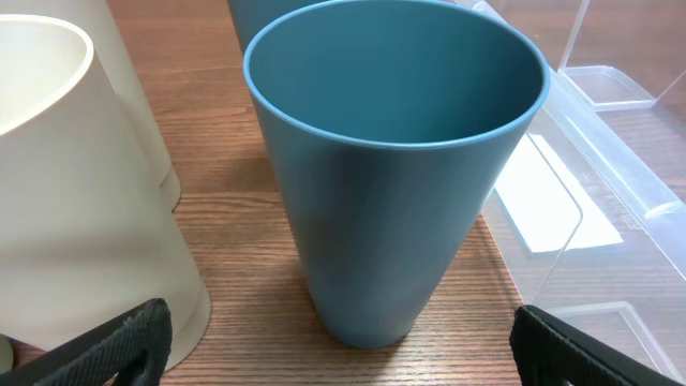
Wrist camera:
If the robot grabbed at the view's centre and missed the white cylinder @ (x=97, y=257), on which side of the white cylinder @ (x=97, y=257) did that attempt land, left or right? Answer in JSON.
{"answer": "right"}

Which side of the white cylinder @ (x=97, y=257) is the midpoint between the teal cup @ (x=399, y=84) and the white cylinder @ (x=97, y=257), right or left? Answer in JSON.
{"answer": "right"}

